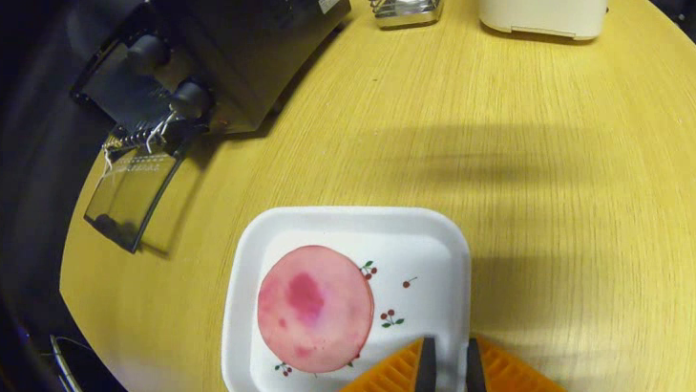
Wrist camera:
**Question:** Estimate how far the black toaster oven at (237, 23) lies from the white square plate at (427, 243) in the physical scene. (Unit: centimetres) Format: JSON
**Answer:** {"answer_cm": 24.7}

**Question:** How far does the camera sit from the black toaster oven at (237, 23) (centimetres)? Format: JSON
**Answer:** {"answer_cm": 21.0}

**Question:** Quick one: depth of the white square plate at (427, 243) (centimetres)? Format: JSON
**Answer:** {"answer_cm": 17.7}

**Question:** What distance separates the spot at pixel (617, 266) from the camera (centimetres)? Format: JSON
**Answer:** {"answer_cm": 12.2}

